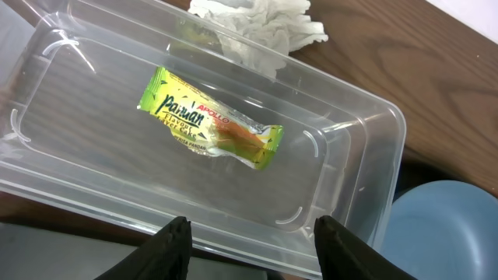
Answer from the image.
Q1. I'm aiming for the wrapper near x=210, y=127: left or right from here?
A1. left

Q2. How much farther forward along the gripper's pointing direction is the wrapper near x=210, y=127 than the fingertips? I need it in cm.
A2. 14.4

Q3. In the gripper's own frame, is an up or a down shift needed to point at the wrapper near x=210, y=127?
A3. down

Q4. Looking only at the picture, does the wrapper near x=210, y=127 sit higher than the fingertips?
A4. yes

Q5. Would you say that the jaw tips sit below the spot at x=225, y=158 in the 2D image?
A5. yes

